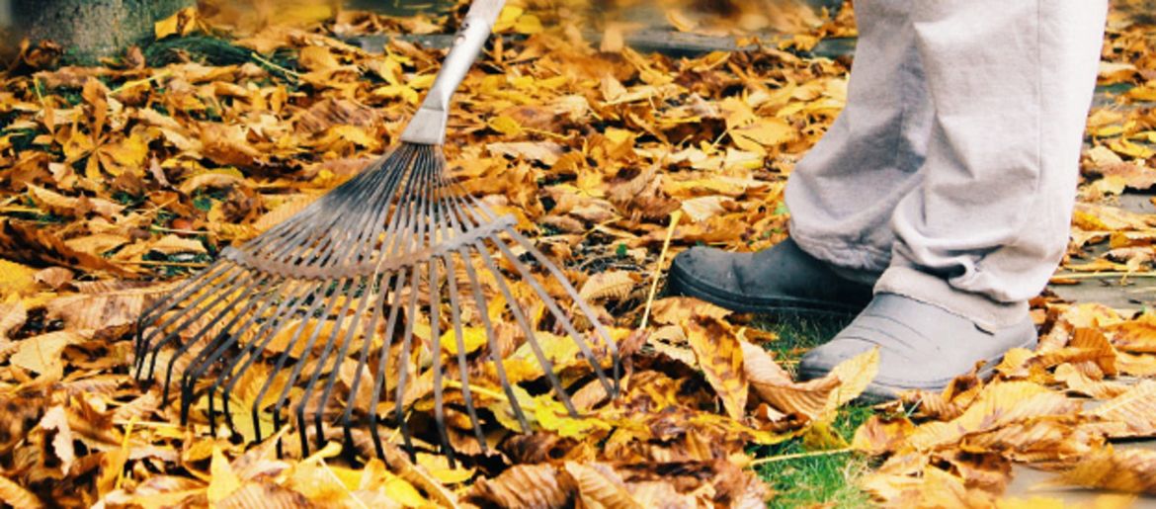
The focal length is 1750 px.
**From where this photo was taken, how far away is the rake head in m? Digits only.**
1.83

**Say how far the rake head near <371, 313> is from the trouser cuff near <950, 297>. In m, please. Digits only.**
0.60

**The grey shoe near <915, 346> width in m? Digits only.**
0.09

